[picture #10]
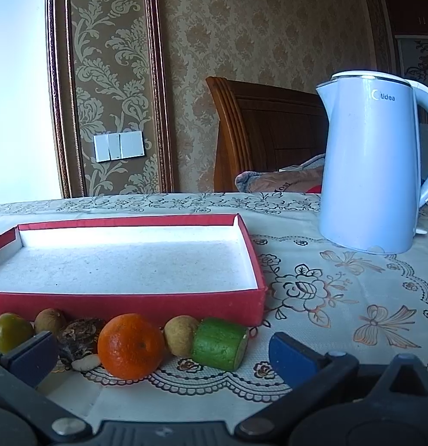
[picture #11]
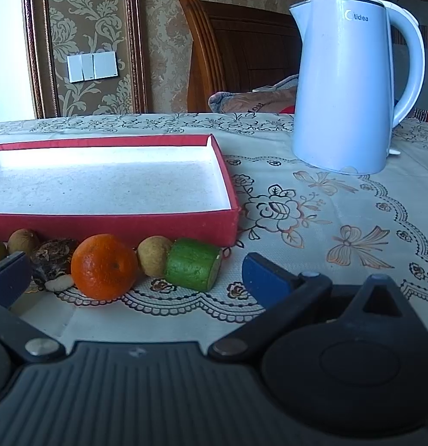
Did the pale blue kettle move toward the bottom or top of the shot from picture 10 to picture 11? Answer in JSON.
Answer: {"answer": "top"}
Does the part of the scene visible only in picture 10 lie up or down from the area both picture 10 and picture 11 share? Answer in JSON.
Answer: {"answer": "up"}
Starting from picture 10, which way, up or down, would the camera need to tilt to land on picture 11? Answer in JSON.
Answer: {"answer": "down"}
